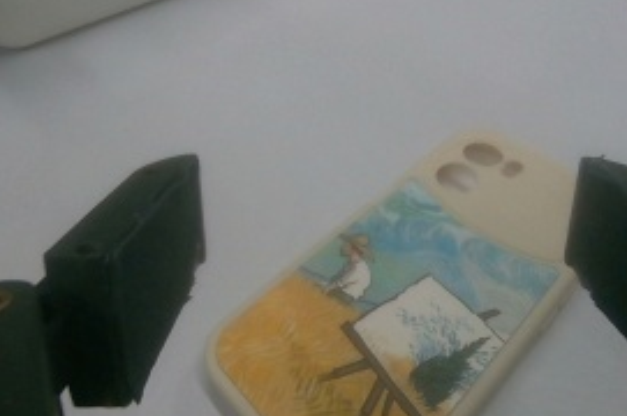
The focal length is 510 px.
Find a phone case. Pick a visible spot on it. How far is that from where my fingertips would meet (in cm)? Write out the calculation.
Where the fingertips would meet: pixel (379, 179), depth ≈ 11.2 cm
Phone case: pixel (382, 338), depth ≈ 16.8 cm
Forward = object depth - fingertip depth = 16.8 - 11.2 = 5.6 cm
Right of the fingertips ≈ 0.6 cm
Down from the fingertips ≈ 5.7 cm
Total distance = √(forward² + right² + down²) = √(5.6² + 0.6² + 5.7²) = 8.0 cm
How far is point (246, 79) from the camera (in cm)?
30.0
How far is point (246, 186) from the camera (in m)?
0.239
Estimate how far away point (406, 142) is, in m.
0.261
